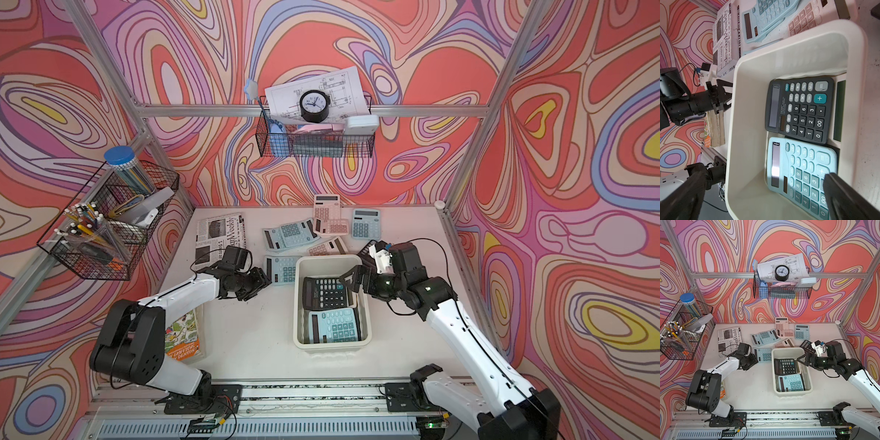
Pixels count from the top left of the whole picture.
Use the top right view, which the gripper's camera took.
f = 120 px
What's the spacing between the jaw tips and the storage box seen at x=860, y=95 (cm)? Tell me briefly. 10.4 centimetres in a straight line.
